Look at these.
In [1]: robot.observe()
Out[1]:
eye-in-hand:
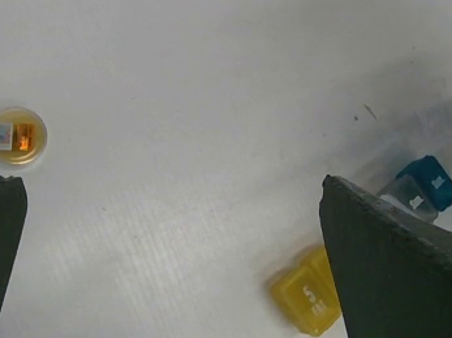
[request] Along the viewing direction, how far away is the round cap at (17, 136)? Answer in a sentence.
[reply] Looking through the camera, the round cap at (17, 136) is about 31.3 cm away.
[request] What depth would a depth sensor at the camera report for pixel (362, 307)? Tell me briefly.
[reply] Pixel (362, 307) lies at roughly 12.2 cm from the camera.
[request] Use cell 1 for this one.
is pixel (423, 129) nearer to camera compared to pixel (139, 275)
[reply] Nope.
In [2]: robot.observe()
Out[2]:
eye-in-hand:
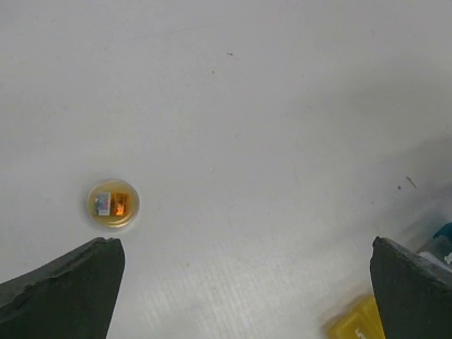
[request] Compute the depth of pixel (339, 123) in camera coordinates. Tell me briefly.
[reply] Along the camera's viewing axis, pixel (339, 123) is 41.9 cm out.
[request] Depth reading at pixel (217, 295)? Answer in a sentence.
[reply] Seen from the camera, pixel (217, 295) lies at a depth of 33.5 cm.
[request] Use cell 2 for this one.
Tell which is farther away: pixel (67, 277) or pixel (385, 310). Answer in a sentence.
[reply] Of the two, pixel (67, 277) and pixel (385, 310), the farther is pixel (385, 310).
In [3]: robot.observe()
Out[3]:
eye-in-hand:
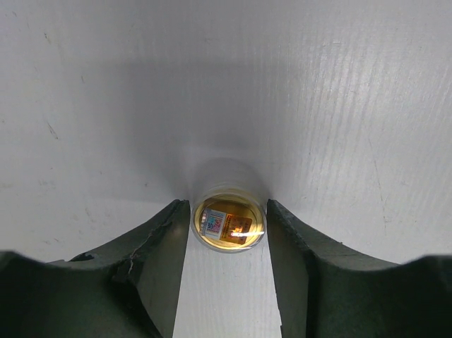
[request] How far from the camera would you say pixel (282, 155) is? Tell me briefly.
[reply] The camera sees pixel (282, 155) at a depth of 13.9 cm.
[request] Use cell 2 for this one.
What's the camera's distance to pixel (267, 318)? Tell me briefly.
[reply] Pixel (267, 318) appears at a camera distance of 33.8 cm.
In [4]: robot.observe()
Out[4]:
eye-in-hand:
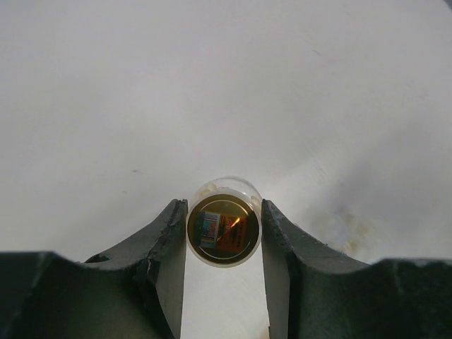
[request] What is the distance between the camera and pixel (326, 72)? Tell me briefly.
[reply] The z-distance from the camera to pixel (326, 72) is 41.4 cm.
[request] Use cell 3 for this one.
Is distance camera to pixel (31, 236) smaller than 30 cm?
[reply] Yep.
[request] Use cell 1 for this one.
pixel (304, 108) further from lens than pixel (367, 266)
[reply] Yep.
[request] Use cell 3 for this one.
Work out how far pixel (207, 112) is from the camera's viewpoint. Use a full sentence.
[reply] The distance between the camera and pixel (207, 112) comes out to 13.2 cm.
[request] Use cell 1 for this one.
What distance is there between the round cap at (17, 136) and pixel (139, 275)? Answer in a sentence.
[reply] From the round cap at (17, 136) to pixel (139, 275) it is 12.1 cm.
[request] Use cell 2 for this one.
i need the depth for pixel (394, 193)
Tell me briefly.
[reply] The camera is separated from pixel (394, 193) by 40.7 cm.
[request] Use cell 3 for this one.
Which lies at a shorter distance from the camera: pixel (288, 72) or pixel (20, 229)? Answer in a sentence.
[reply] Of pixel (288, 72) and pixel (20, 229), the shallower in depth is pixel (288, 72).
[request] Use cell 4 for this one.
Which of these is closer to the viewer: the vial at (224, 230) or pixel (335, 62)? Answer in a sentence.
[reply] Looking at the vial at (224, 230) and pixel (335, 62), what sits nearer the lens is the vial at (224, 230).
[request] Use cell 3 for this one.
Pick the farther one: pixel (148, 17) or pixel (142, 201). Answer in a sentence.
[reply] Of pixel (148, 17) and pixel (142, 201), the one with the larger depth is pixel (142, 201).
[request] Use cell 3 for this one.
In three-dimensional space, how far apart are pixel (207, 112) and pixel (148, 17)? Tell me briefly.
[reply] Going straight from pixel (207, 112) to pixel (148, 17) covers 4.7 cm.
